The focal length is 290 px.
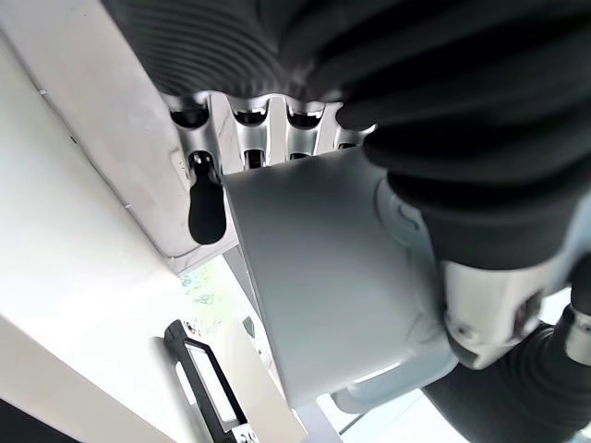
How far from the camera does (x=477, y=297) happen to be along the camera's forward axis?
76 mm

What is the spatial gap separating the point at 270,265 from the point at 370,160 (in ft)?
0.14

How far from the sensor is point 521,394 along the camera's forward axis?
0.19m

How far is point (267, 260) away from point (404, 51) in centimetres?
6.2

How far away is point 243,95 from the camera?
0.276 ft

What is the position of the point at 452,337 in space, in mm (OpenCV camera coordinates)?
(48, 32, 93)

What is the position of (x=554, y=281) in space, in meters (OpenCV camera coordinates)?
(0.097, 0.017, 0.111)

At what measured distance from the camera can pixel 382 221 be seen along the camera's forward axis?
0.286 ft

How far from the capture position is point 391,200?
8.7 cm

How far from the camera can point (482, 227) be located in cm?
6.2

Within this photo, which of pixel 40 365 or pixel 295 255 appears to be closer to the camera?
pixel 295 255

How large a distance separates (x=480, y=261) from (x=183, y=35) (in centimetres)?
8.4

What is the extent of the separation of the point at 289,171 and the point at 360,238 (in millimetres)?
32

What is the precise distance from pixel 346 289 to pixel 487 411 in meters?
0.19

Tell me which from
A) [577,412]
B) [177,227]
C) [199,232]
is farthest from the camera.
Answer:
[177,227]

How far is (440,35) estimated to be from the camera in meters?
0.05

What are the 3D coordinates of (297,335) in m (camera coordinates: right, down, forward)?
(-0.001, 0.030, 0.088)

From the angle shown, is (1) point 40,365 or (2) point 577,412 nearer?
(2) point 577,412

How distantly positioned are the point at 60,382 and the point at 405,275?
0.28m

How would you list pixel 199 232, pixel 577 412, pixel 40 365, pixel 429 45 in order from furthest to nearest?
pixel 40 365
pixel 577 412
pixel 199 232
pixel 429 45

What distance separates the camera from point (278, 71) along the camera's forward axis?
0.227 ft

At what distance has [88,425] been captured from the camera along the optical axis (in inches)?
10.15

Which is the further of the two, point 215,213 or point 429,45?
point 215,213
